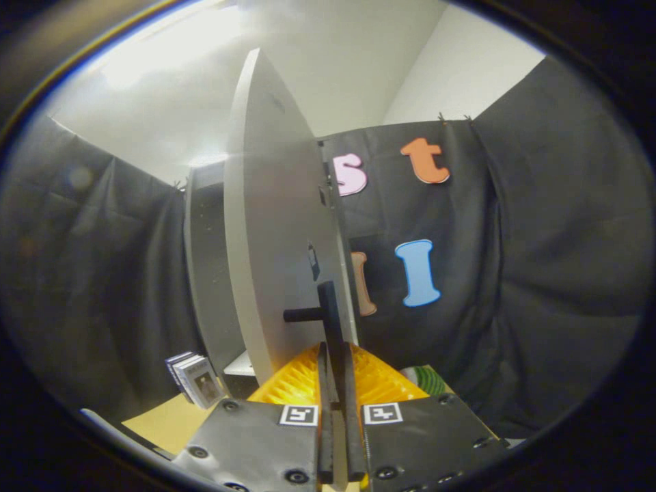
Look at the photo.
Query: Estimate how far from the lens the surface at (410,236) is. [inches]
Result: I'd estimate 31.8 inches.
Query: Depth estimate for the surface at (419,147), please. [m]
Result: Roughly 0.836 metres from the viewpoint.
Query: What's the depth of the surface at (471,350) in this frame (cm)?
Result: It's about 69.0 centimetres away.
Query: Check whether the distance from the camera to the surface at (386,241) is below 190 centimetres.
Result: Yes.
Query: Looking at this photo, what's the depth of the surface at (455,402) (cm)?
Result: 5.6 centimetres from the camera.
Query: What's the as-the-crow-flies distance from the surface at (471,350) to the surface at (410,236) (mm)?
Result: They're about 617 millimetres apart.
